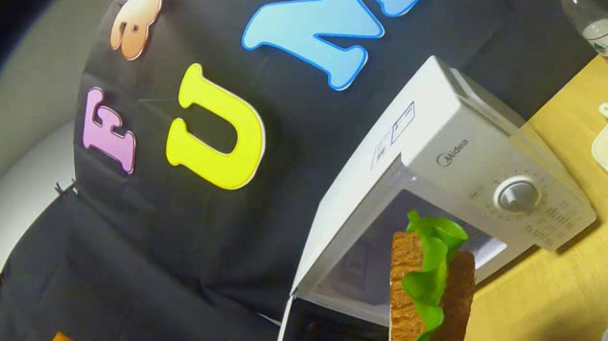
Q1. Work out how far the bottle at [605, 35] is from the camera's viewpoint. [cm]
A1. 22.9 centimetres.

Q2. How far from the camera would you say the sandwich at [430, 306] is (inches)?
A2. 3.7 inches.

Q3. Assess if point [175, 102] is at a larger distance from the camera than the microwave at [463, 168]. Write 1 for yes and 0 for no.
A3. 1

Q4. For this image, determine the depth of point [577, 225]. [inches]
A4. 9.1 inches.

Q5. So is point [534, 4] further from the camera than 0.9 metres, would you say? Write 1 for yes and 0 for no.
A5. 0

